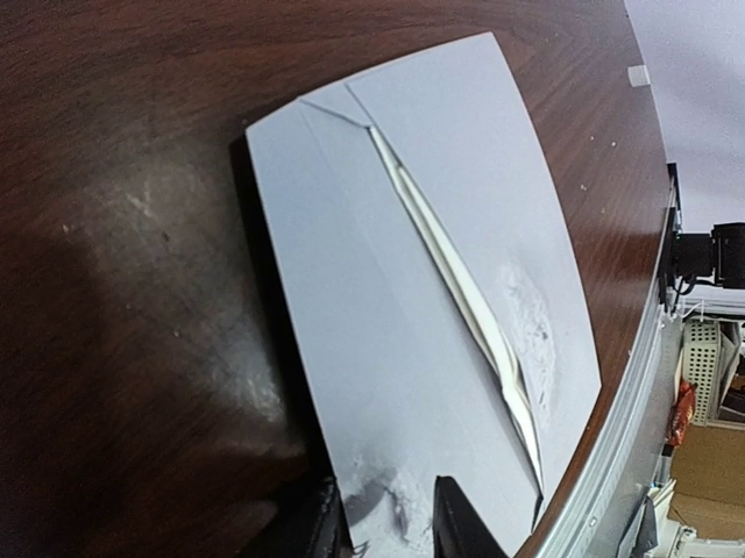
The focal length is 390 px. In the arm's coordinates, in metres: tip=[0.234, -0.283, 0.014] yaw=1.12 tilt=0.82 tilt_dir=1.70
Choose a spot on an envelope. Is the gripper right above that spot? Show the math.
Envelope: at (423, 247)
Spot straight below the gripper: (369, 484)
Error right in the picture: about 0.019 m
Error up in the picture: about 0.066 m
Picture right, in the arm's axes = (cos(yaw), sin(yaw)) = (cos(1.12), sin(1.12)) = (0.436, 0.900)
Picture up, in the arm's axes = (-sin(yaw), cos(yaw)) = (-0.900, 0.436)
Move = error right * picture right + error up * picture up = 0.019 * (0.436, 0.900) + 0.066 * (-0.900, 0.436) = (-0.051, 0.046) m
Goal = tip + move = (0.234, -0.283) + (-0.051, 0.046) = (0.183, -0.237) m
Length of the move = sqrt((-0.051)^2 + 0.046^2) = 0.069 m
Lined up (within 0.02 m)? 0.069 >= 0.02, so no
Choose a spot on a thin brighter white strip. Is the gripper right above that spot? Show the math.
Thin brighter white strip: at (490, 336)
Spot straight below the gripper: (369, 484)
Error right in the picture: about 0.055 m
Error up in the picture: about 0.036 m
Picture right, in the arm's axes = (cos(yaw), sin(yaw)) = (cos(1.12), sin(1.12)) = (0.436, 0.900)
Picture up, in the arm's axes = (-sin(yaw), cos(yaw)) = (-0.900, 0.436)
Move = error right * picture right + error up * picture up = 0.055 * (0.436, 0.900) + 0.036 * (-0.900, 0.436) = (-0.008, 0.065) m
Goal = tip + move = (0.234, -0.283) + (-0.008, 0.065) = (0.226, -0.218) m
Length of the move = sqrt((-0.008)^2 + 0.065^2) = 0.065 m
Lined up (within 0.02 m)? 0.065 >= 0.02, so no
